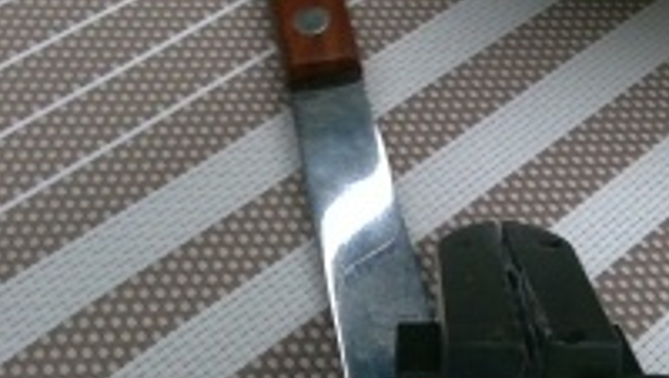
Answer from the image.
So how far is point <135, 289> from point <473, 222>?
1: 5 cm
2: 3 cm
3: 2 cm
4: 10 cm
1
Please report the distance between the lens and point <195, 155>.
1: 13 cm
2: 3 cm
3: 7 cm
1
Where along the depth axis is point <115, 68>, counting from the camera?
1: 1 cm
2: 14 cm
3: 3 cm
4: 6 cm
2
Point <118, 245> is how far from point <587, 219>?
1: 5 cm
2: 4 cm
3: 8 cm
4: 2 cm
3
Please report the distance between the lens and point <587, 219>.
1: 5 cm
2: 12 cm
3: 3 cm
2
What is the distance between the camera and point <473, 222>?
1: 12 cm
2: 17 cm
1
